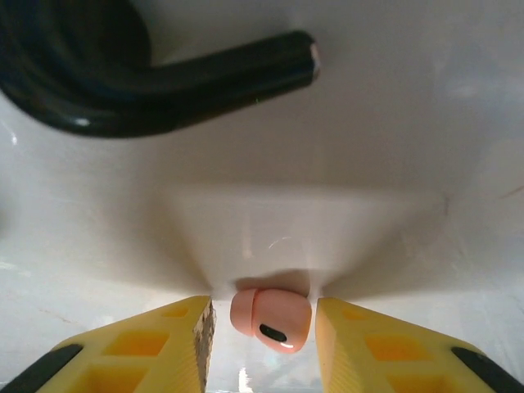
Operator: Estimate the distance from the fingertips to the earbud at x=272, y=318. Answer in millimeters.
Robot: 15 millimeters
